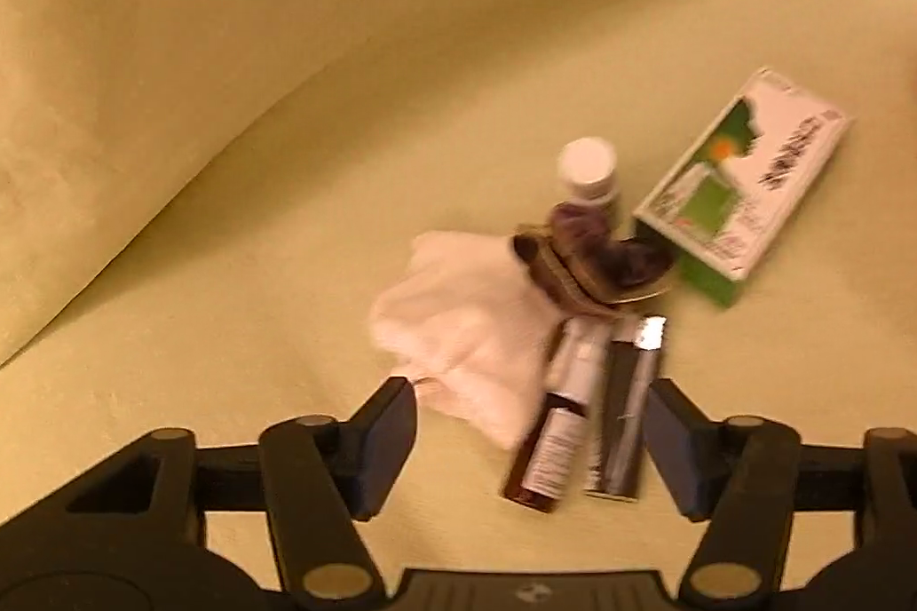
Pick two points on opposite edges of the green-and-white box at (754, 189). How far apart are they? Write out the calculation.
Real size ≈ 5.1 cm
Opposite edges: (691, 147), (790, 213)
Apparent size = √((790 - 691)² + (213 - 147)²) = 119 px
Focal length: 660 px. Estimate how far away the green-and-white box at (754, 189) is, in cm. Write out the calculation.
Distance from the camera = focal length × real size / apparent size = 660 × 5.1 / 119 = 28.3 cm
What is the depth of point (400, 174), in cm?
32.5
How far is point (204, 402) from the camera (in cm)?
27.2
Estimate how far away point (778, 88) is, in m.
0.30
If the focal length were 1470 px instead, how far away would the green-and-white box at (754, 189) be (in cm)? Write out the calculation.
Distance from the camera = focal length × real size / apparent size = 1470 × 5.1 / 119 = 63.0 cm
